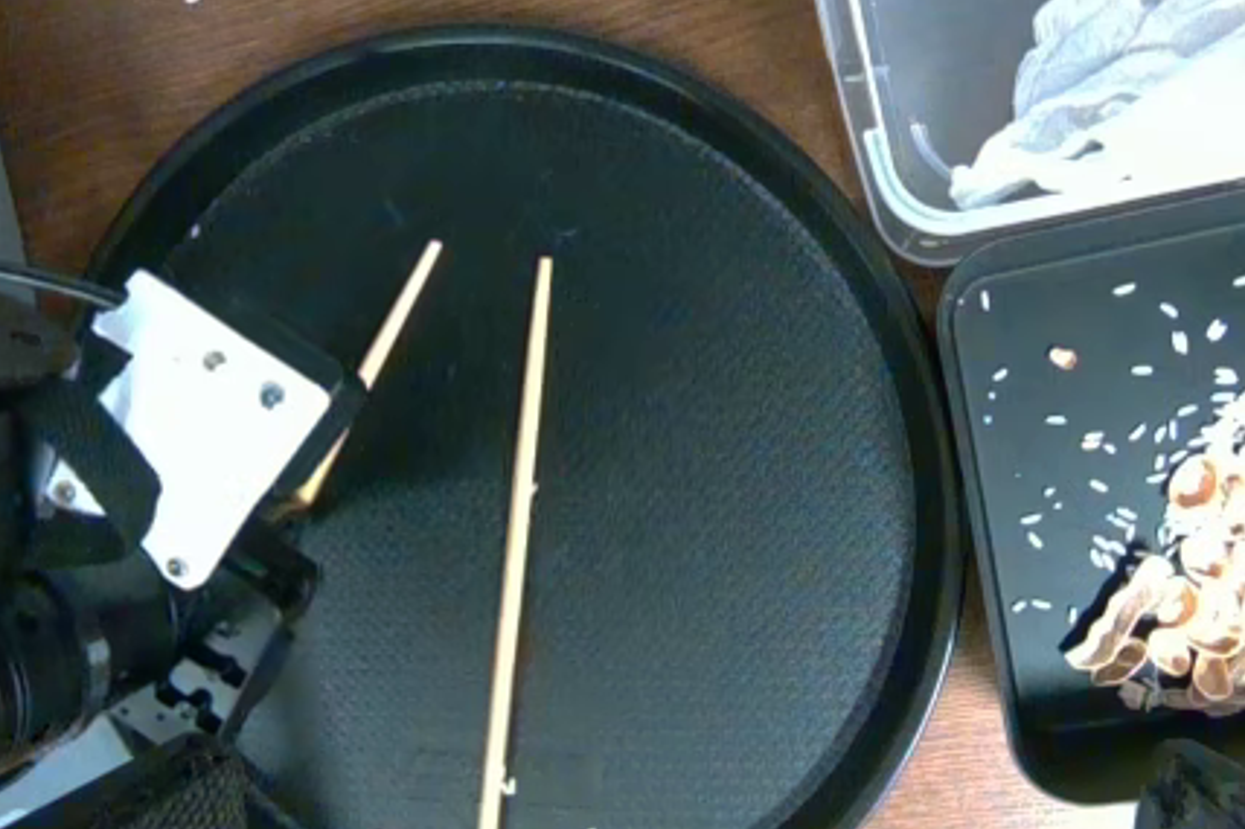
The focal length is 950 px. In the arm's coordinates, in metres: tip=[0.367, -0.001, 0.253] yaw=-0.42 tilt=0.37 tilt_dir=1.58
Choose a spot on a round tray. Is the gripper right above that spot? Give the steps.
Round tray: at (746, 525)
Going straight down, the gripper lands at: (798, 470)
Gap right in the picture ≈ -0.019 m
Gap up in the picture ≈ -0.022 m
Picture right, in the arm's axes = (cos(yaw), sin(yaw)) = (cos(-0.42), sin(-0.42)) = (0.913, -0.408)
Picture up, in the arm's axes = (-sin(yaw), cos(yaw)) = (0.408, 0.913)
Move = gap right × picture right + gap up × picture up = -0.019 × (0.913, -0.408) + (-0.022) × (0.408, 0.913) = (-0.026, -0.012) m
New position = tip + move = (0.367, -0.001) + (-0.026, -0.012) = (0.341, -0.013) m
Distance to move = √((-0.026)² + (-0.012)²) = 0.029 m
Lined up (within 0.02 m)? 0.029 ≥ 0.02, so no
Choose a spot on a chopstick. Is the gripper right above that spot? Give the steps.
Chopstick: at (539, 301)
Going straight down, the gripper lands at: (798, 470)
Gap right in the picture ≈ -0.098 m
Gap up in the picture ≈ 0.061 m
Picture right, in the arm's axes = (cos(yaw), sin(yaw)) = (cos(-0.42), sin(-0.42)) = (0.913, -0.408)
Picture up, in the arm's axes = (-sin(yaw), cos(yaw)) = (0.408, 0.913)
Move = gap right × picture right + gap up × picture up = -0.098 × (0.913, -0.408) + 0.061 × (0.408, 0.913) = (-0.065, 0.096) m
New position = tip + move = (0.367, -0.001) + (-0.065, 0.096) = (0.302, 0.095) m
Distance to move = √((-0.065)² + 0.096²) = 0.116 m
Lined up (within 0.02 m)? 0.116 ≥ 0.02, so no
